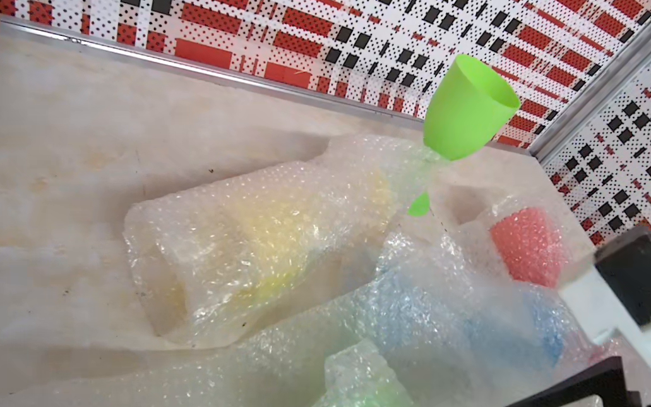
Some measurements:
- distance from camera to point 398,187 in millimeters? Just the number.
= 394
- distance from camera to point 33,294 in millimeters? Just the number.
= 290
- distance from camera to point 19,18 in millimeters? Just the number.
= 463
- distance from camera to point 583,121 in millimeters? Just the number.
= 797
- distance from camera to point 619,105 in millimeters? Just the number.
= 748
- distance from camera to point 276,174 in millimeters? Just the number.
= 342
